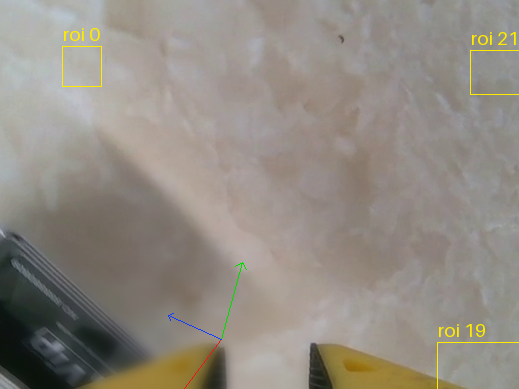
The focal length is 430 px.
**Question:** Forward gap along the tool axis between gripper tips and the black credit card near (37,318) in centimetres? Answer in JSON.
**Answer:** {"answer_cm": 5}

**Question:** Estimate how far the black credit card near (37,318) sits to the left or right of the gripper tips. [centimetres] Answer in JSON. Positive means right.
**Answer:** {"right_cm": -8}

